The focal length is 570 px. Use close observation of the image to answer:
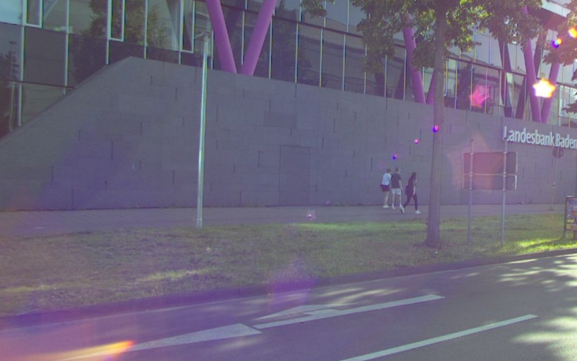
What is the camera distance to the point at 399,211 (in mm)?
22669

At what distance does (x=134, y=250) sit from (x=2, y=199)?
353 inches

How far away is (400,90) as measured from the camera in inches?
1143

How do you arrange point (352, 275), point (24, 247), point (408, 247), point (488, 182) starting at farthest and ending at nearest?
point (488, 182)
point (408, 247)
point (24, 247)
point (352, 275)

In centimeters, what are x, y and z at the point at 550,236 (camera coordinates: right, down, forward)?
(710, 147, 1484)

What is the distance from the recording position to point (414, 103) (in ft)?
89.9

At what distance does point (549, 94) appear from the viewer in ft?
114

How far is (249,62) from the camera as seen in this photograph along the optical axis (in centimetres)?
2235

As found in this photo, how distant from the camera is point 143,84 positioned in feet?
65.2

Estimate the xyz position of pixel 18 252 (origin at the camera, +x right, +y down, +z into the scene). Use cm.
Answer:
(-461, 120, 1034)

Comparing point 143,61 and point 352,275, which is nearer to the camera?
point 352,275

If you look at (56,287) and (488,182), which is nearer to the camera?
(56,287)

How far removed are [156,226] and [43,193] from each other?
5.47m

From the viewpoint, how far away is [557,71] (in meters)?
34.9

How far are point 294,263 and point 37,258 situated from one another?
4.16 meters

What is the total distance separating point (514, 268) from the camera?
399 inches

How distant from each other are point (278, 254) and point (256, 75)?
12715 millimetres

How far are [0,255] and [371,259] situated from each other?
20.7ft

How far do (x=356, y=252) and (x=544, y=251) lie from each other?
14.6ft

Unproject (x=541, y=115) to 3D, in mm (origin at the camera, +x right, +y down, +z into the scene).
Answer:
(15709, -3872, 33992)

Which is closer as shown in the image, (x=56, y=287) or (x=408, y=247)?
(x=56, y=287)

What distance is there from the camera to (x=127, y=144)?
19656 mm

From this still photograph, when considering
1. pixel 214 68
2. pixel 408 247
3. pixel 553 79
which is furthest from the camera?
pixel 553 79
